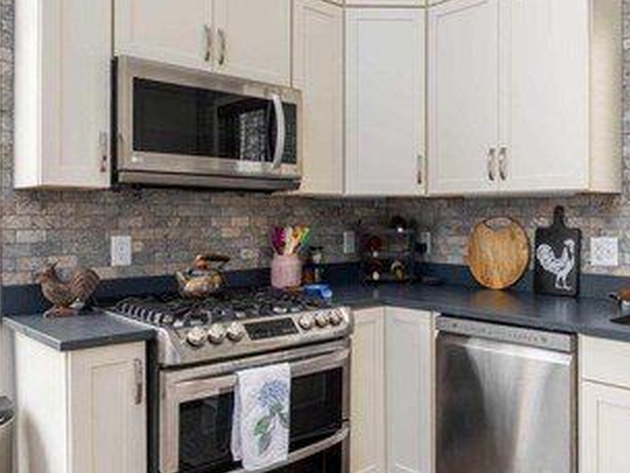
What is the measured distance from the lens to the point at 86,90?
238cm

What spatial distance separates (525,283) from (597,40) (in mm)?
1165

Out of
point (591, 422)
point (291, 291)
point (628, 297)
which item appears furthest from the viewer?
point (291, 291)

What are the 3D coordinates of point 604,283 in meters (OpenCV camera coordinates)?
(1.27, 0.21, 2.65)

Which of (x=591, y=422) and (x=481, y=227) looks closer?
(x=591, y=422)

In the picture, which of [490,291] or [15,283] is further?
[490,291]

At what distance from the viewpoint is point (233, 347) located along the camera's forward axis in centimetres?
223

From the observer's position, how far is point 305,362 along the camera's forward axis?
2431mm

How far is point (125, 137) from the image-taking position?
2387 mm

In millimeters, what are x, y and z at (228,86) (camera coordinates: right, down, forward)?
(-334, -610, 2623)

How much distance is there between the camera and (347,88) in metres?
3.09

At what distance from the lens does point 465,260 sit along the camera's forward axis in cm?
323

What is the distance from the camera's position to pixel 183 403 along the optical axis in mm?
2160

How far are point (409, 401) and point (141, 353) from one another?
1.16m

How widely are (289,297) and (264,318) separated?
0.38 meters

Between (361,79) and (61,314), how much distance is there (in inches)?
65.0

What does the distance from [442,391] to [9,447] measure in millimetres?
1527

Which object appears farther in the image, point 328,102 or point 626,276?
point 328,102

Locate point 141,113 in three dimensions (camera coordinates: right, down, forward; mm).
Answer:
(-616, -455, 2428)

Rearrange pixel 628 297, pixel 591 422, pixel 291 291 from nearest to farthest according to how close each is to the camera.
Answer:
pixel 591 422 → pixel 628 297 → pixel 291 291

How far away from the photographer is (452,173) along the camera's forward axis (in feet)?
9.62

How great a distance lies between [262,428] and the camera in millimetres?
2290

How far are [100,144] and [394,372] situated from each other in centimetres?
150
